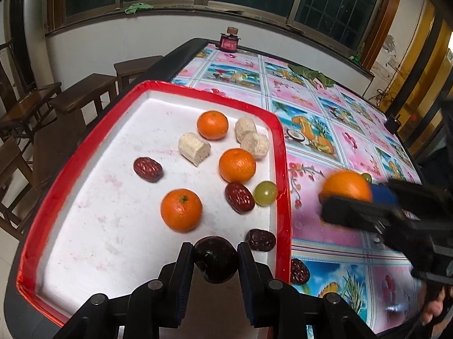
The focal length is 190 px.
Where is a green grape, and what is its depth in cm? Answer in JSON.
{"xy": [265, 193], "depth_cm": 18.2}
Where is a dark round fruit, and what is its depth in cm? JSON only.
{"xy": [216, 260], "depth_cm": 10.6}
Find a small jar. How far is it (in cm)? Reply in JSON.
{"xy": [230, 42], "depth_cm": 45.9}
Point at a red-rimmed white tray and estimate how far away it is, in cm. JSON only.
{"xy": [152, 86], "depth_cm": 23.9}
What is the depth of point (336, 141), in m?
0.304
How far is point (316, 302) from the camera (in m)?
0.067
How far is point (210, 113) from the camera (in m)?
0.208
